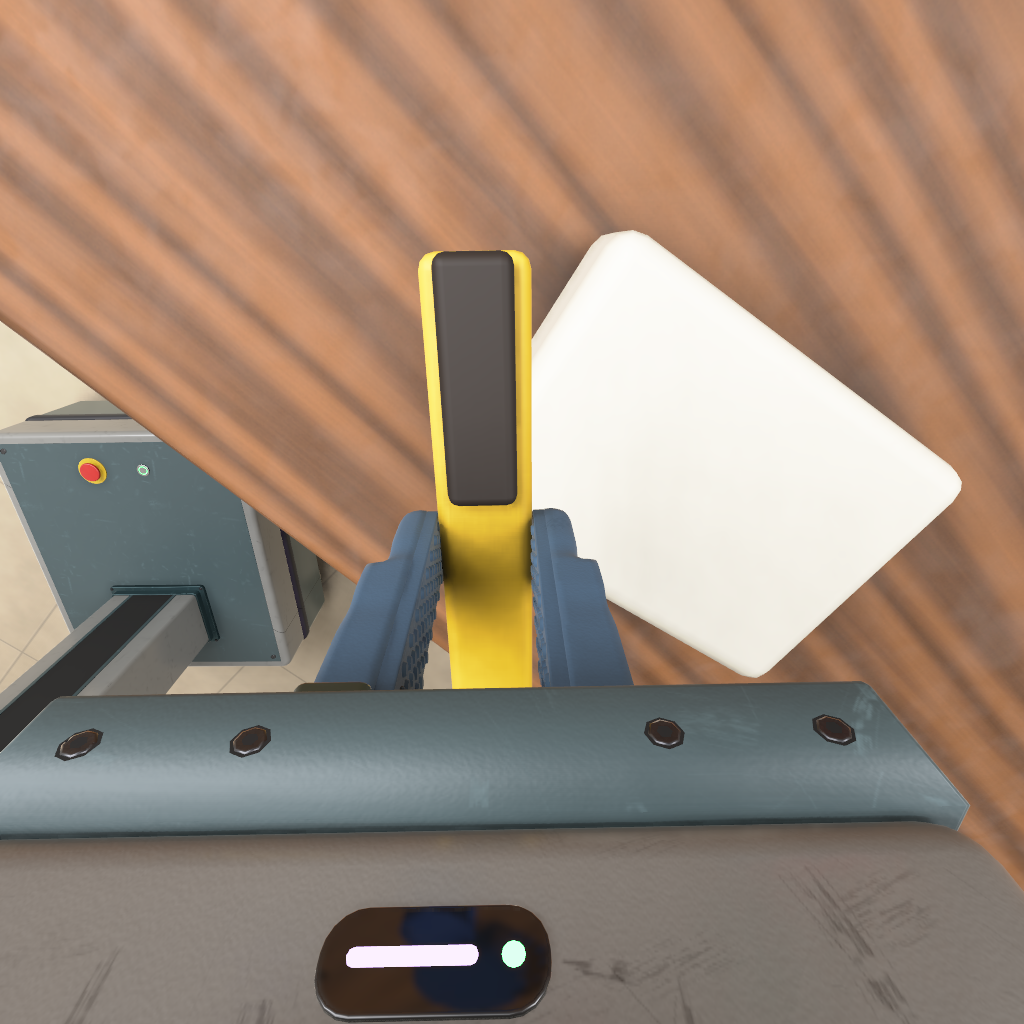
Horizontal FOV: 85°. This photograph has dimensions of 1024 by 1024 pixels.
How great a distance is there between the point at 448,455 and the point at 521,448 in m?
0.02

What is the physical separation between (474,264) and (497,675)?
0.386ft

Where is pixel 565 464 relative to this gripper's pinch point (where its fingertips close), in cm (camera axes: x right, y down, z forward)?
(3.7, -3.4, 14.6)

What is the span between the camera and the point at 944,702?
495mm

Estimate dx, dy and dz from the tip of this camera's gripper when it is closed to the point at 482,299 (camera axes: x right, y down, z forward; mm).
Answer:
(1, -54, -42)

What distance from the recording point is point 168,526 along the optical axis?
1.02m

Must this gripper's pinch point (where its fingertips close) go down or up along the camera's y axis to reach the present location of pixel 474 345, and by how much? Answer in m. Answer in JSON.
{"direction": "up", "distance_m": 0.046}

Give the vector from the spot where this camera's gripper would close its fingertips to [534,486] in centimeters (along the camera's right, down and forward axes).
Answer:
(2.0, -2.3, 15.2)

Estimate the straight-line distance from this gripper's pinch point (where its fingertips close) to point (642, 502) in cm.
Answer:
17.5

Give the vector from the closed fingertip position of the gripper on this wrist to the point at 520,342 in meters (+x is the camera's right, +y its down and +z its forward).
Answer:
(0.009, -0.048, -0.032)

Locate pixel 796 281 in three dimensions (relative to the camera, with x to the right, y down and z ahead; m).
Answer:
(0.178, -0.144, 0.350)

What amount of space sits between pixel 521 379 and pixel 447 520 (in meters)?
0.04

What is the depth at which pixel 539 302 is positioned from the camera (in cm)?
35.8

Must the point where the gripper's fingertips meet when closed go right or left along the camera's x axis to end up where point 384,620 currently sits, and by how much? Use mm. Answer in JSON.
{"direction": "left", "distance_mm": 18}

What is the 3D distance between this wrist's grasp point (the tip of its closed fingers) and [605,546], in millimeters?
179

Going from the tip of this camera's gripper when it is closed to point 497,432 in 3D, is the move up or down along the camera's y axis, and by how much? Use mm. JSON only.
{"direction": "up", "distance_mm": 27}

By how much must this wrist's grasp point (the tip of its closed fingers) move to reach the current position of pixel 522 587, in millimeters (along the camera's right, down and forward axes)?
(10, 14, -3)

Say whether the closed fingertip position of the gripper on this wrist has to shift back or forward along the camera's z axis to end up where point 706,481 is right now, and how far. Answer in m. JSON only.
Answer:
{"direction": "forward", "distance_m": 0.148}

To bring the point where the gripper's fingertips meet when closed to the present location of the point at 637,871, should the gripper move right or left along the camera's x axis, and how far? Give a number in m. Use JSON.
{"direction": "right", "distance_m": 0.019}

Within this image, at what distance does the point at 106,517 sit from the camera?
101.8 cm
